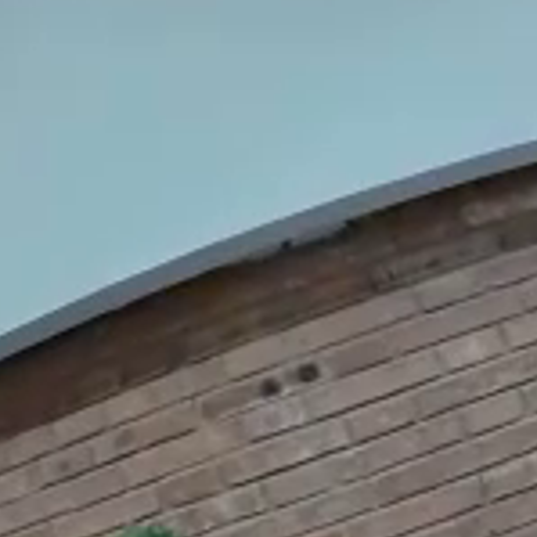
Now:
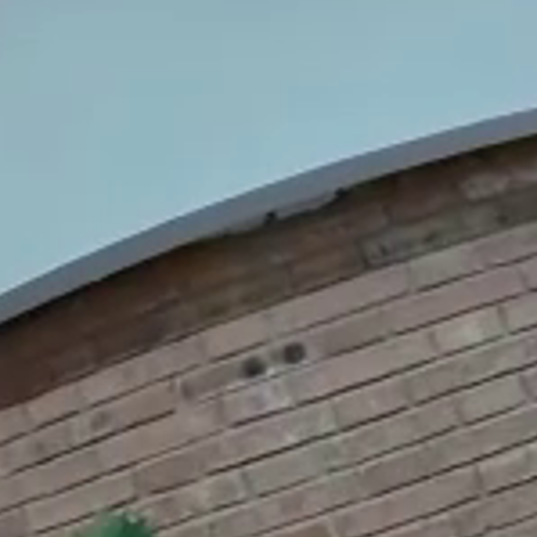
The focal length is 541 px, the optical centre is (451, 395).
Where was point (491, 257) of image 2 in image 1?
[492, 279]
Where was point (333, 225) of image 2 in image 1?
[343, 253]
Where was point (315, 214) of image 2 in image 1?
[326, 243]
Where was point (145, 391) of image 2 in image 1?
[167, 410]
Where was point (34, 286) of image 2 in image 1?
[61, 313]
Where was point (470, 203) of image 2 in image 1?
[471, 229]
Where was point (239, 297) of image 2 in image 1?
[256, 321]
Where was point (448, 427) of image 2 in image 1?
[453, 439]
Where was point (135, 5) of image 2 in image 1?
[150, 44]
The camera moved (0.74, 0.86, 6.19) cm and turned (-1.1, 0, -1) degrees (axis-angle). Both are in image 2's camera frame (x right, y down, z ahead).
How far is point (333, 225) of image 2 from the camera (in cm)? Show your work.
Same point in image 1: (343, 253)
Lens distortion: too large to triangulate
Estimated depth: about 88.2 cm
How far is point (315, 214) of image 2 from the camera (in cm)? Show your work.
Same point in image 1: (326, 243)
Lens distortion: too large to triangulate
Estimated depth: about 88.1 cm
